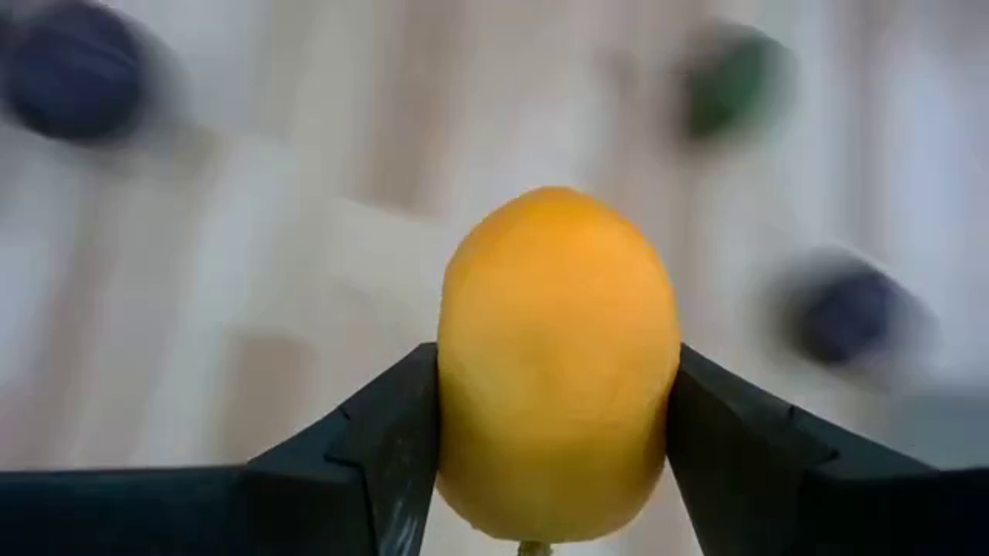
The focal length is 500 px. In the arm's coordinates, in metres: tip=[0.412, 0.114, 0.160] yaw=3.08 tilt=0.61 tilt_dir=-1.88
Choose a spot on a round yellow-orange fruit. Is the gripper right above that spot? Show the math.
Round yellow-orange fruit: pixel (558, 363)
Spot straight below the gripper: (552, 365)
Offset right in the image: about -0.005 m
Offset up in the image: about -0.001 m
Image right, in the arm's axes = (cos(yaw), sin(yaw)) = (cos(3.08), sin(3.08)) = (-0.998, 0.062)
Image up, in the arm's axes = (-sin(yaw), cos(yaw)) = (-0.062, -0.998)
Move = offset right * image right + offset up * image up = -0.005 * (-0.998, 0.062) + (-0.001) * (-0.062, -0.998) = (0.005, 0.001) m
New position = tip + move = (0.412, 0.114) + (0.005, 0.001) = (0.417, 0.115) m
Distance to move = sqrt(0.005^2 + 0.001^2) = 0.005 m
Lined up (within 0.02 m)? 0.005 < 0.02, so yes
